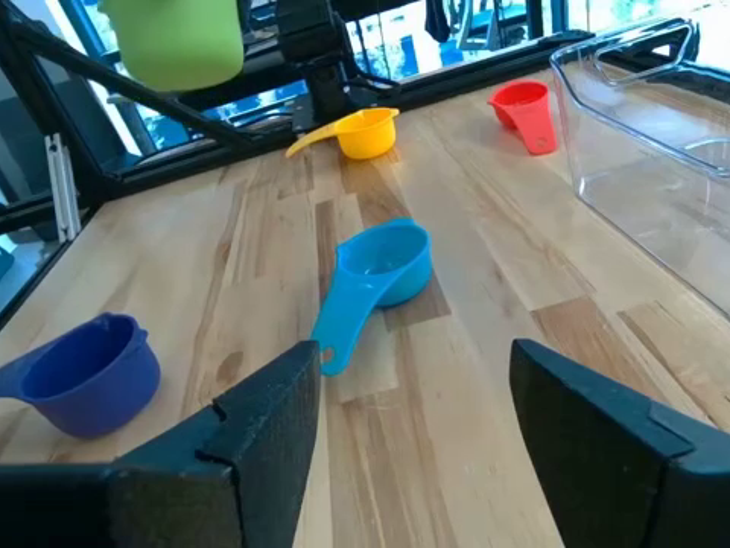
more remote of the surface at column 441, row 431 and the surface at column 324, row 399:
The surface at column 324, row 399
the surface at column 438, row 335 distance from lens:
30.8 cm
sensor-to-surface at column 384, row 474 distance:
23.9 cm
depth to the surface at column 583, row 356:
26.4 cm
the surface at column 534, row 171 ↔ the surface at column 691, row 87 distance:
21.9 cm
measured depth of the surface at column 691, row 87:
50.8 cm
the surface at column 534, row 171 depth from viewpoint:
45.3 cm
